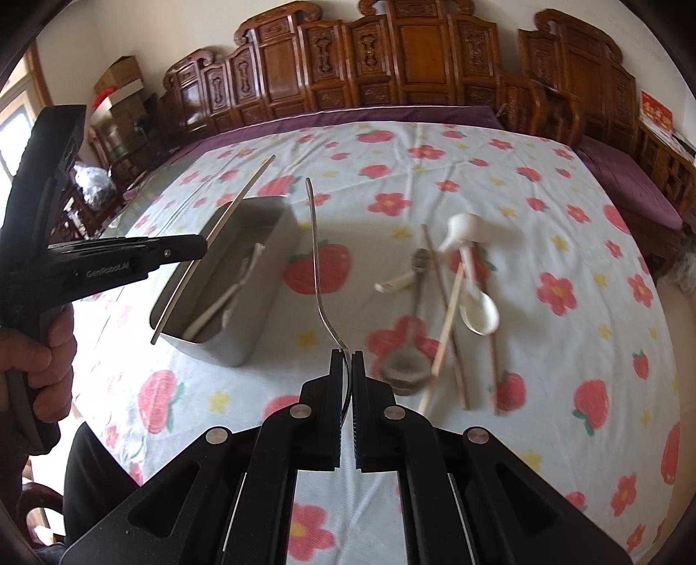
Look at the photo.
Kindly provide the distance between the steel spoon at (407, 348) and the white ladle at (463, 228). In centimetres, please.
14.8 centimetres
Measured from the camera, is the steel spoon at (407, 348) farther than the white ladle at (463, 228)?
Nope
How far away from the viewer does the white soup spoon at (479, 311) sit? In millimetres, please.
230 millimetres
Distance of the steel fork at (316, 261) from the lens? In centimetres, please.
30.4 centimetres
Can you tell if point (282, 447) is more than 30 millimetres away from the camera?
Yep
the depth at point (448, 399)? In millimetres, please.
192 millimetres
